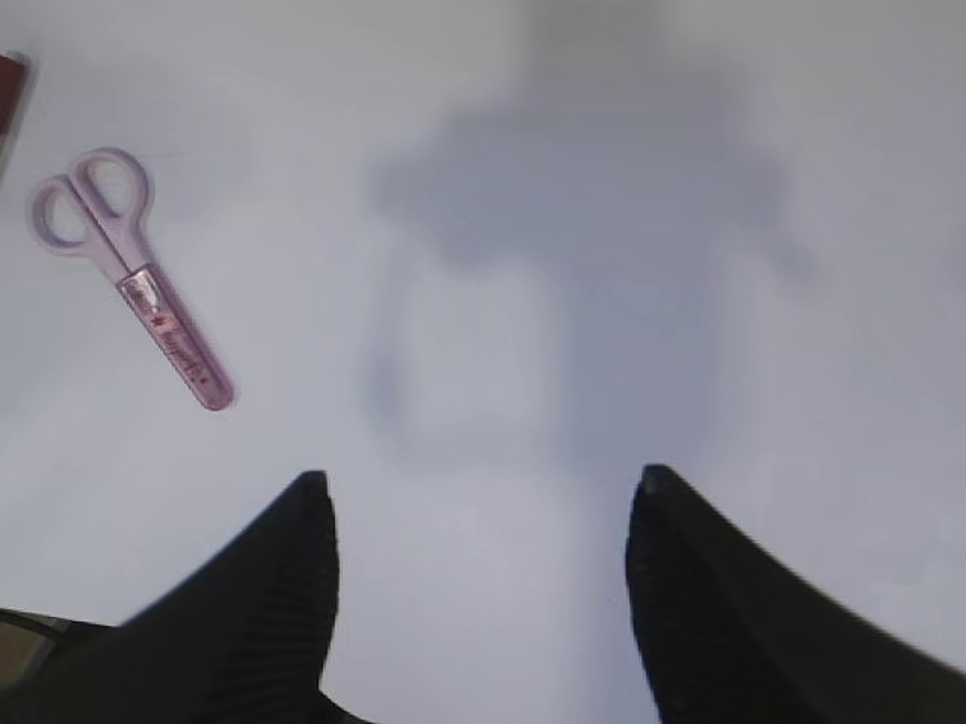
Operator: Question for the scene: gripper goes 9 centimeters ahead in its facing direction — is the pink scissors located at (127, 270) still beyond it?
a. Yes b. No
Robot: a
